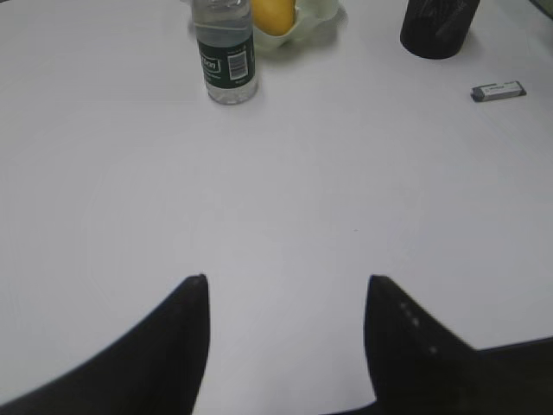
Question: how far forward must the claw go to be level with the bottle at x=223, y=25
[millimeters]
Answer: The axial distance from the jaws to the bottle at x=223, y=25 is 323 mm.

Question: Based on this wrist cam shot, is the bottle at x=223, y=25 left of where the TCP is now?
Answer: Yes

